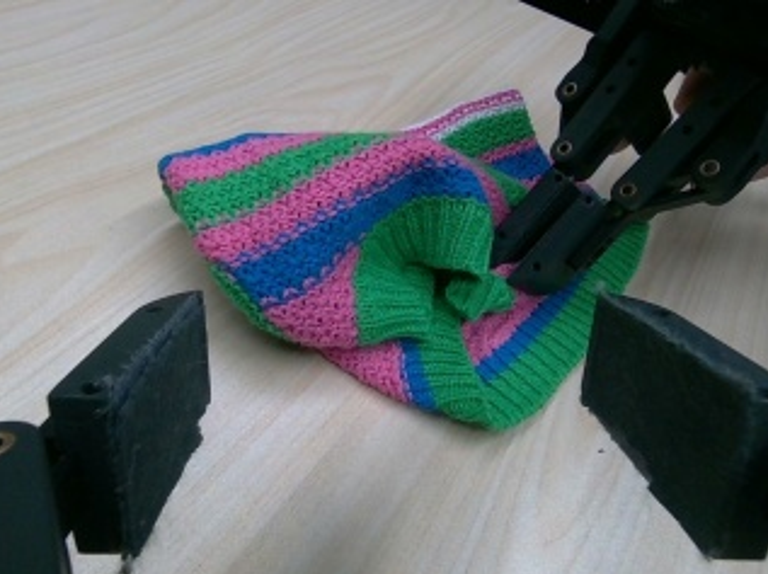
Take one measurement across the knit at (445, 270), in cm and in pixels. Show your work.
Actual size: about 11.7 cm
Edges: (312, 134), (558, 385)
Apparent size = sqrt((558 - 312)^2 + (385 - 134)^2) = 351 px
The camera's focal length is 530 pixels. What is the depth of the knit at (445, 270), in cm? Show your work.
Distance from the camera = focal length * actual size / apparent size = 530 * 11.7 / 351 = 17.7 cm
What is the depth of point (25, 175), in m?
0.198
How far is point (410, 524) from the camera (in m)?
0.142
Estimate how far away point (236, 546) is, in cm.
13.0
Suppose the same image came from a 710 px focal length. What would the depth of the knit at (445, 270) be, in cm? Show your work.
Distance from the camera = focal length * actual size / apparent size = 710 * 11.7 / 351 = 23.7 cm
